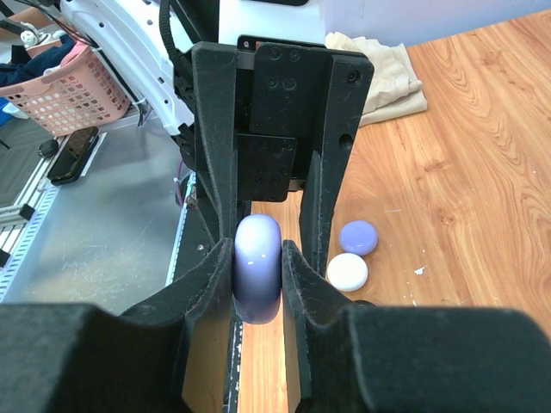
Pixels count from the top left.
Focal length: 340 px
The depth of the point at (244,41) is 7 in.
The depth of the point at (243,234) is 5 in.
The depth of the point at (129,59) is 16 in.
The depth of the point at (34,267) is 24 in.
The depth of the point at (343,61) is 6 in.
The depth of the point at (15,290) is 23 in.
